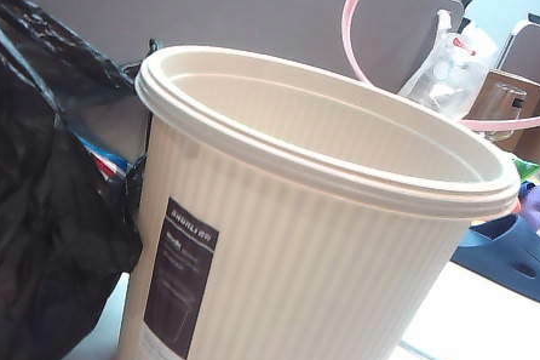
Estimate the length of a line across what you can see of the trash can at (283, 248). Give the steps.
True size ~ 19.6 cm
Endpoints: (149, 149), (399, 334)
Size in the image = sqrt((399 - 149)**2 + (334 - 149)**2) = 311 px
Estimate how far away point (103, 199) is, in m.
0.310
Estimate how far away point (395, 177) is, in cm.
26.4
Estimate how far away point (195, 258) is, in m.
0.322
